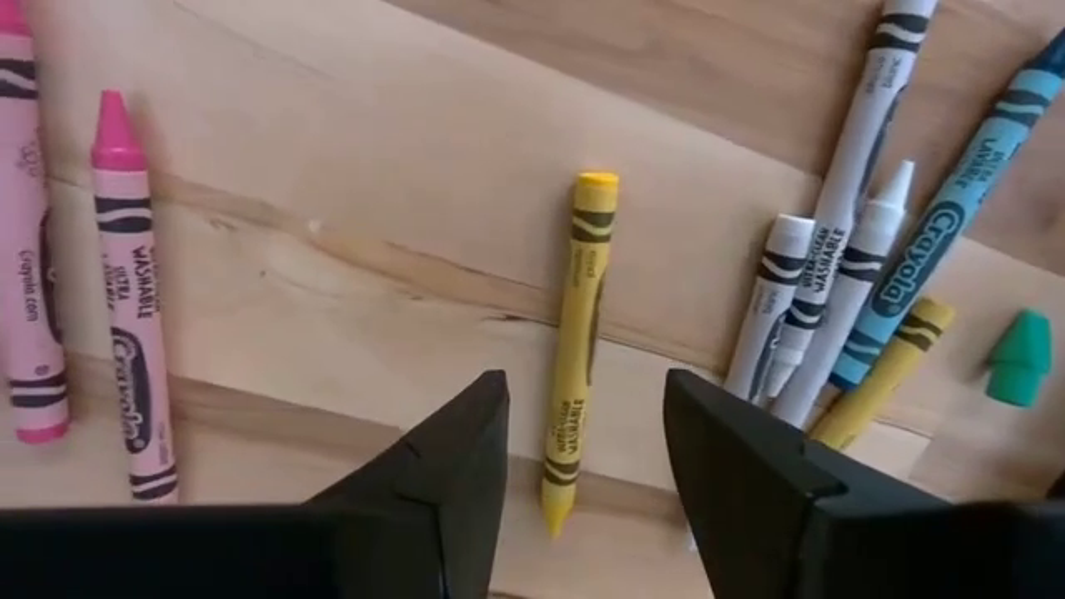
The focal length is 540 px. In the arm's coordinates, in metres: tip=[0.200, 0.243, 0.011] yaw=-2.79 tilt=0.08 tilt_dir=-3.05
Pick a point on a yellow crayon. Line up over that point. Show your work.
Yellow crayon: at (576, 356)
Spot straight below the gripper: (584, 355)
Gap right in the image ~ -0.002 m
Gap up in the image ~ 0.000 m
Image right, in the arm's axes = (cos(yaw), sin(yaw)) = (cos(-2.79), sin(-2.79)) = (-0.939, -0.344)
Image up, in the arm's axes = (-sin(yaw), cos(yaw)) = (0.344, -0.939)
Move = gap right * image right + gap up * image up = -0.002 * (-0.939, -0.344) + 0.000 * (0.344, -0.939) = (0.002, 0.001) m
New position = tip + move = (0.200, 0.243) + (0.002, 0.001) = (0.202, 0.244) m
Length of the move = sqrt(0.002**2 + 0.001**2) = 0.002 m
Lined up before moving (within 0.02 m)? 0.002 < 0.02, so yes
